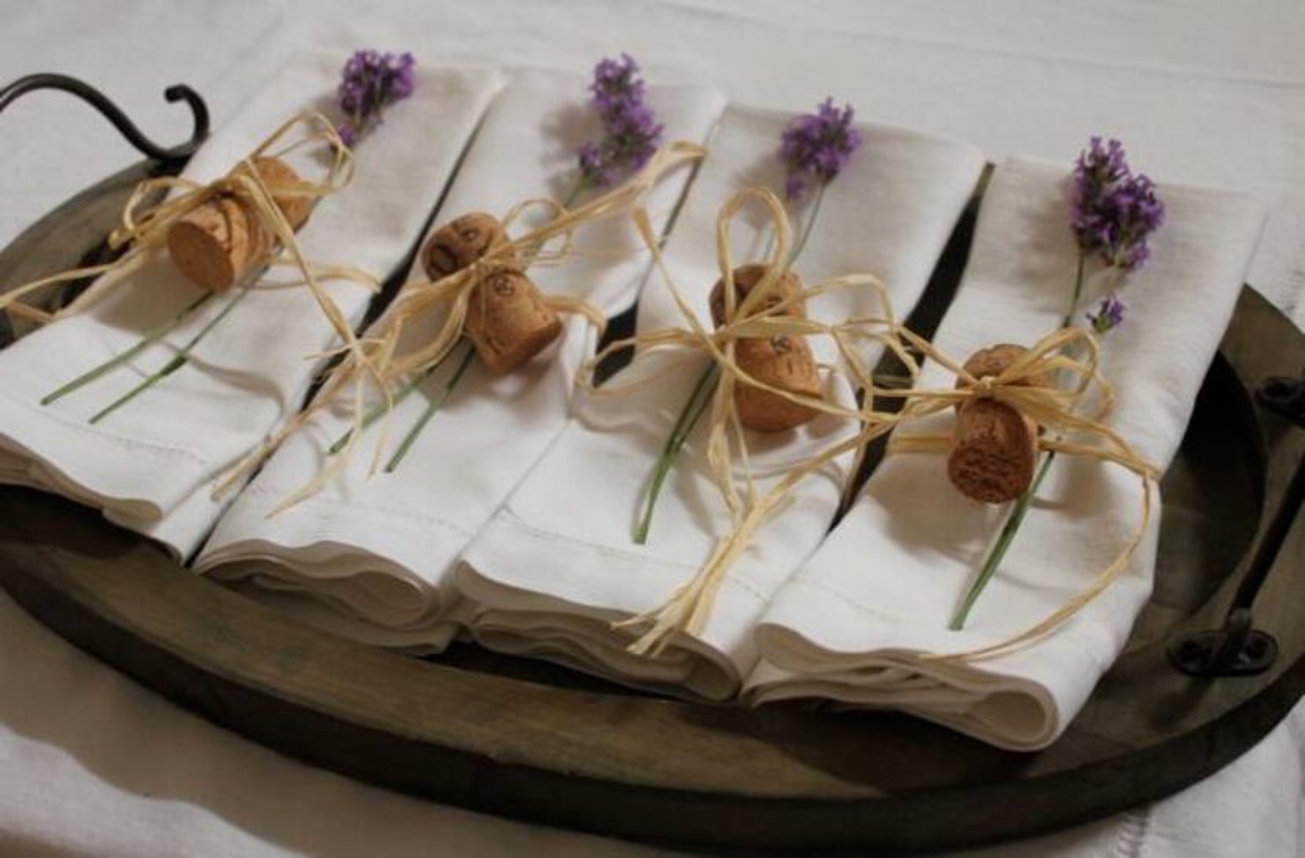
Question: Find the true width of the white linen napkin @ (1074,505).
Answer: roughly 7.3 cm

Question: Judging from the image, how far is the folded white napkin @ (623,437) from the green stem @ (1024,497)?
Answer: Approximately 11.1 cm.

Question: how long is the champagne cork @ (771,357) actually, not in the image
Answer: It comes to about 4.5 cm.

